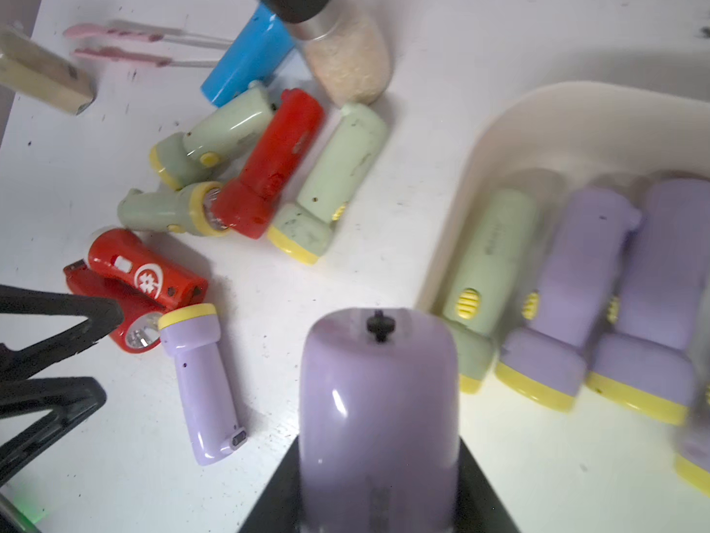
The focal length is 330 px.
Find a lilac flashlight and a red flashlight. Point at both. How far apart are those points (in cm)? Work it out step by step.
Lilac flashlight: at (190, 328), depth ~ 27.5 cm
Red flashlight: at (249, 196), depth ~ 26.7 cm
Gap across the image ~ 11.4 cm
Depth gap = 27.5 - 26.7 = 0.8 cm
Straight-line distance = sqrt(gap across the image**2 + depth gap**2) = sqrt(11.4**2 + 0.8**2) = 11.4 cm
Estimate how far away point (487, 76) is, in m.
0.253
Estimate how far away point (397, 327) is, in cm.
7.3
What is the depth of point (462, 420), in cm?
23.7
